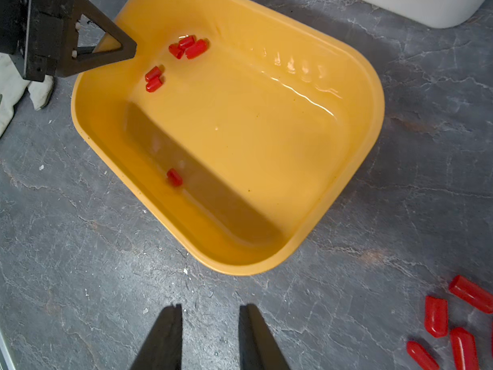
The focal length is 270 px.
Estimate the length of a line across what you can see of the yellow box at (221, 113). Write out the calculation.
Physical size: about 17.0 cm
Edges: (152, 212), (289, 18)
Apparent size = sqrt((289 - 152)^2 + (212 - 18)^2) = 237 px
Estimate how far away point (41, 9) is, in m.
0.19
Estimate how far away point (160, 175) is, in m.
0.28
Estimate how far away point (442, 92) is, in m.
0.21
